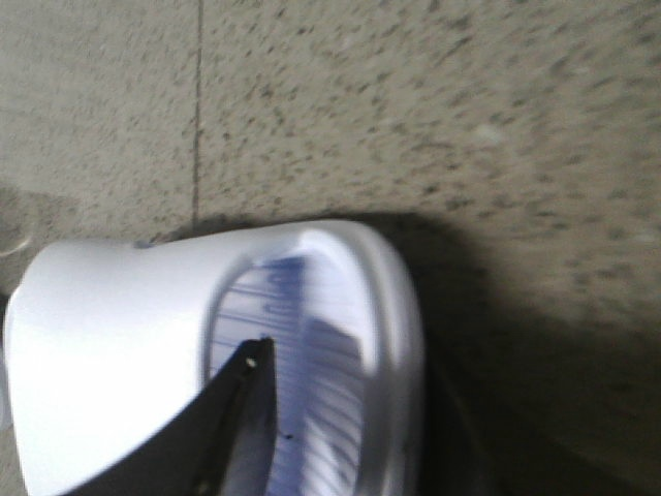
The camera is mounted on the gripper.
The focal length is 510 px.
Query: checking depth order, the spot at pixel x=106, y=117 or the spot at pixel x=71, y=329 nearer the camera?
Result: spot at pixel x=71, y=329
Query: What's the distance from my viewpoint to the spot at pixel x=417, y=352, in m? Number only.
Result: 0.101
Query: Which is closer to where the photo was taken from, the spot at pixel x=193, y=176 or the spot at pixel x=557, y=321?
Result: spot at pixel x=557, y=321
